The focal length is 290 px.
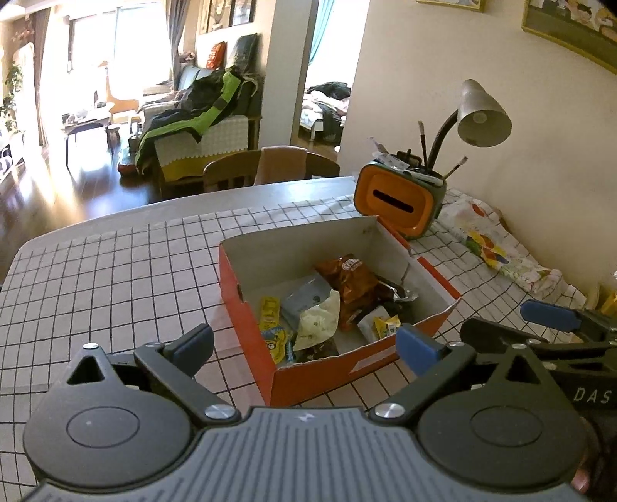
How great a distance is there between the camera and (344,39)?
10.149 feet

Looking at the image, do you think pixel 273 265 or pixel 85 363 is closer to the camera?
pixel 85 363

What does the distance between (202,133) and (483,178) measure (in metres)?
1.62

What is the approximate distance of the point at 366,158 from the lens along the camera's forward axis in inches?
49.14

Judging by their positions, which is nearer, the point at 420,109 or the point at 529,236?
the point at 529,236

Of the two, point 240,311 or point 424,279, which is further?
point 424,279

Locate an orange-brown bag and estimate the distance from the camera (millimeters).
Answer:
(349,280), 414 millimeters

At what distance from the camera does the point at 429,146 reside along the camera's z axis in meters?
0.95

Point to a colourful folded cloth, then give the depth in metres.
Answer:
(494,243), 0.672 metres

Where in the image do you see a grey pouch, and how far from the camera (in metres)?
[305, 295], 0.432 metres

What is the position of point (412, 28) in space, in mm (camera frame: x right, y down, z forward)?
(419, -894, 806)

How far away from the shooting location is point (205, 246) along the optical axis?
0.54 metres

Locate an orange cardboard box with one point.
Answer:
[247, 294]

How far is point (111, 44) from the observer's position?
2.64 meters

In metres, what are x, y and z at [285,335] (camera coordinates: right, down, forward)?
(-0.027, 0.110, 0.394)

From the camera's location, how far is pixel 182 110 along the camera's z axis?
1713mm

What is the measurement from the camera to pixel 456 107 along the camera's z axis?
803mm

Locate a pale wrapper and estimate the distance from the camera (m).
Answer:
(318, 321), 0.359 m

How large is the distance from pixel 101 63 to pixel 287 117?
336.8cm

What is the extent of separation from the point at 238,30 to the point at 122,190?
1838 mm

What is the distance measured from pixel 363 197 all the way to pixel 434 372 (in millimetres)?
615

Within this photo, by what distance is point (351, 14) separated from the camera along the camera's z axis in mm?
2877

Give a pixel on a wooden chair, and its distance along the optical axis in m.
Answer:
(236, 168), 0.867 m
